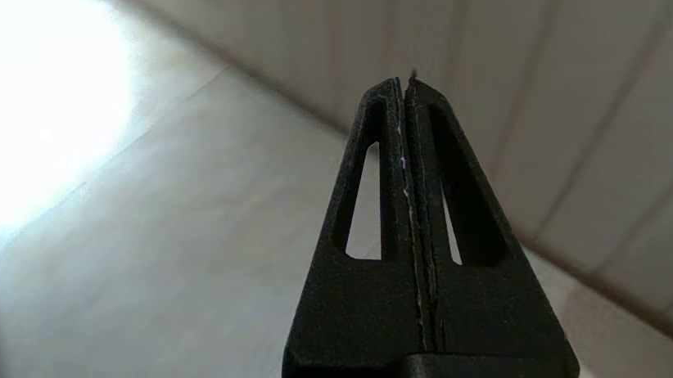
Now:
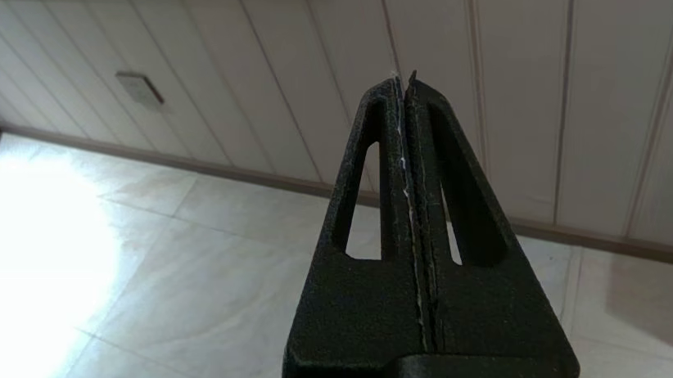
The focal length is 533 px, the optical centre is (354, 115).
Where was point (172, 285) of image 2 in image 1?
[171, 160]
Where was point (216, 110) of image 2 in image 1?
[266, 17]
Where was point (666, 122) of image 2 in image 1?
out of view
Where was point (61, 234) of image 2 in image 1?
[84, 75]
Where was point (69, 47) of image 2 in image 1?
out of view
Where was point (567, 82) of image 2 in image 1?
[607, 122]
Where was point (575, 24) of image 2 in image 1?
[638, 75]
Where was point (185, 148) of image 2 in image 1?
[223, 39]
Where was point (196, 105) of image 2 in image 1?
[248, 5]
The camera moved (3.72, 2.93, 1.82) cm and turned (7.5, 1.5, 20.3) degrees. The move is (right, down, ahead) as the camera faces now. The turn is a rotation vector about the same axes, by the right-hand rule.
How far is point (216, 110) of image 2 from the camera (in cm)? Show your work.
Match in image 1: (266, 17)
Lens distortion: small
Corrected for the turn = (266, 17) rotated by (-7.5, -1.5, -20.3) degrees = (237, 125)
Parallax in x = 237 - 216 = 21 px
Pixels from centre = 237 - 354 = -117 px
Depth = (focal length × move right - pixels from centre × move ahead) / parallax = (533 × 3.72 - (-117) × 1.82) / 21 = (1982.76 - (-212.94)) / 21 = 2195.7 / 21 = 104.6 cm
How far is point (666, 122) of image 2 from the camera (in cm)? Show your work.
Match in image 1: out of view, so can't triangulate
Depth ≈ 64.5 cm
